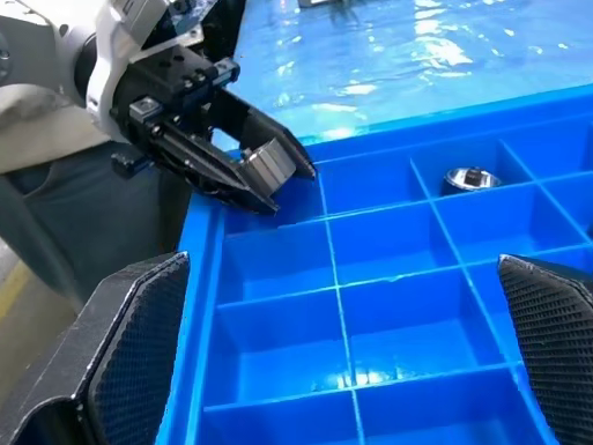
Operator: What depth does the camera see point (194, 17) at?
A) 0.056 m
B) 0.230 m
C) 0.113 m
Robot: B) 0.230 m
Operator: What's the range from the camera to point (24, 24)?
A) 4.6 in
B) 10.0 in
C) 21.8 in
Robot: B) 10.0 in
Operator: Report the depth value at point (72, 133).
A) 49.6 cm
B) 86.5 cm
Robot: A) 49.6 cm
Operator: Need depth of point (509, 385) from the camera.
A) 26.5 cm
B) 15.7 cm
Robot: B) 15.7 cm
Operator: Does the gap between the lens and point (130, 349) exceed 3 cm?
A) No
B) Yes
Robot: B) Yes
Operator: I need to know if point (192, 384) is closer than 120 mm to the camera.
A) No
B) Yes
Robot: A) No
